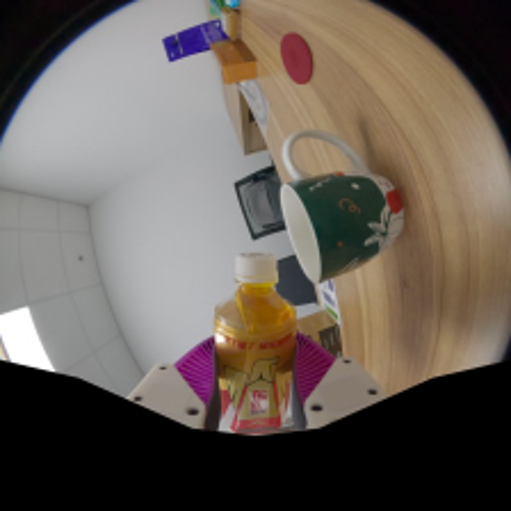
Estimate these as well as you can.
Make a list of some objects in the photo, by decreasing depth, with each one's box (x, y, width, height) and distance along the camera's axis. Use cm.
1. cardboard box: [224, 84, 43, 71], 100.4 cm
2. cardboard box: [297, 310, 45, 48], 44.7 cm
3. green ceramic mug: [281, 130, 123, 153], 12.6 cm

